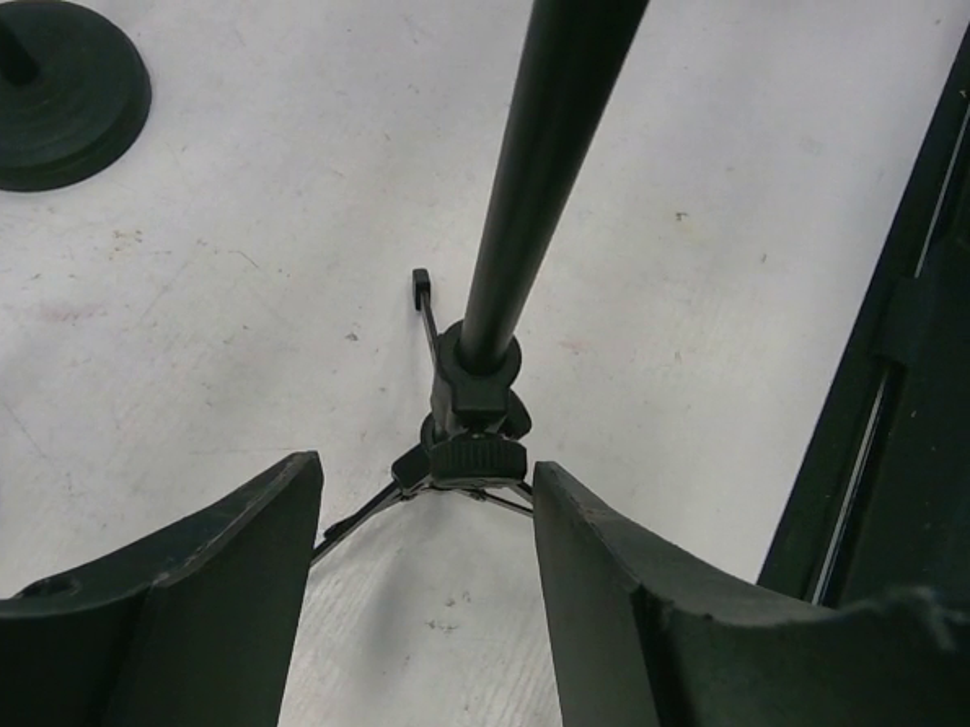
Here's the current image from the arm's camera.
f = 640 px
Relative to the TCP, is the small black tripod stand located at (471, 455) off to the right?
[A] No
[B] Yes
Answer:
B
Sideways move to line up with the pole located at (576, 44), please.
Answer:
Right: 0.7 inches
